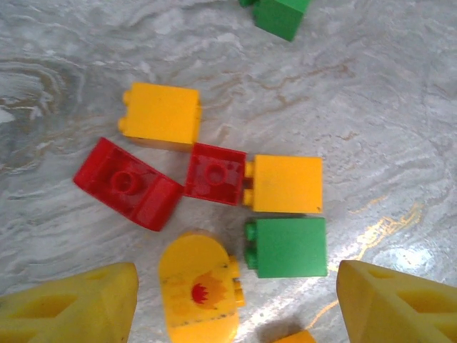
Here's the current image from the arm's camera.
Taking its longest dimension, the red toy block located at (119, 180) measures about 59 mm.
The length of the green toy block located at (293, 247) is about 46 mm.
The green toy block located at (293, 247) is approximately 31 mm in width.
